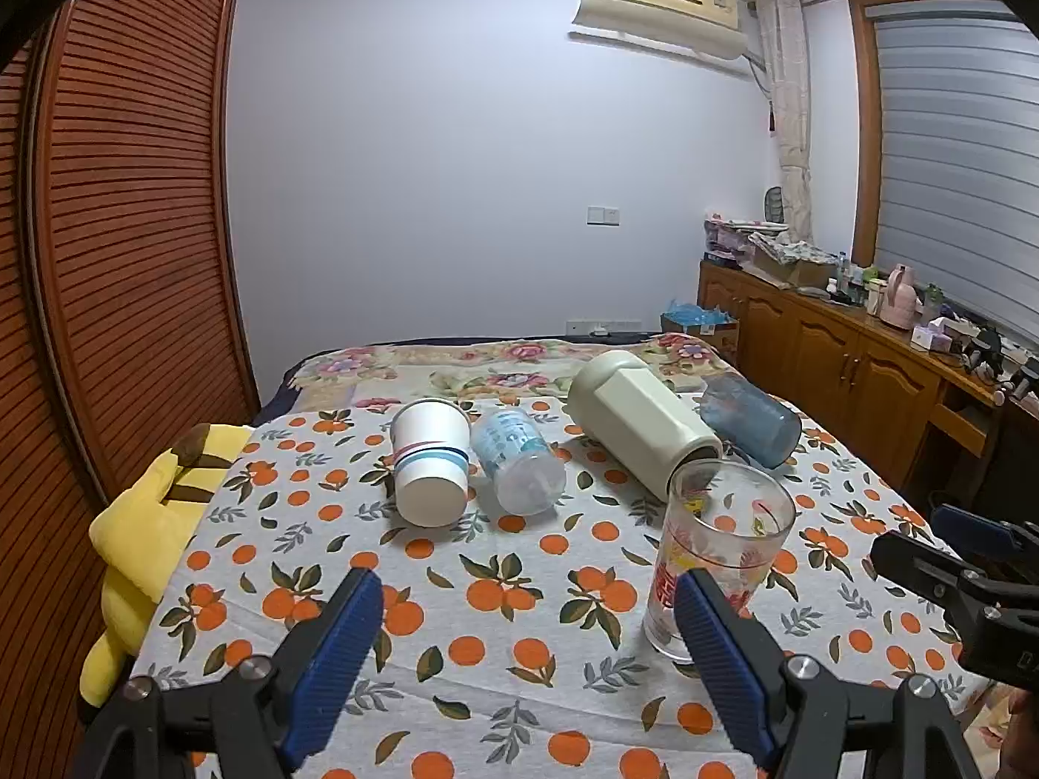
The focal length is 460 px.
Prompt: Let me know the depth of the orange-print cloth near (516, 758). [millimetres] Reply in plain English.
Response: Along the camera's viewing axis, the orange-print cloth near (516, 758) is 187 millimetres out.

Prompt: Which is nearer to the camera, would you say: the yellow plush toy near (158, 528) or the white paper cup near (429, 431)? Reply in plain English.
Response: In the depth comparison of the yellow plush toy near (158, 528) and the white paper cup near (429, 431), the closer one is the white paper cup.

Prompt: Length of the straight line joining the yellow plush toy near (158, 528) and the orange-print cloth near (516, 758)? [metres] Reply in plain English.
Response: A straight line from the yellow plush toy near (158, 528) to the orange-print cloth near (516, 758) would be 0.475 metres long.

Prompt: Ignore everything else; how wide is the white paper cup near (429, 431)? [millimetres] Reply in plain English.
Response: To grasp the white paper cup near (429, 431), the gripper must open about 55 millimetres.

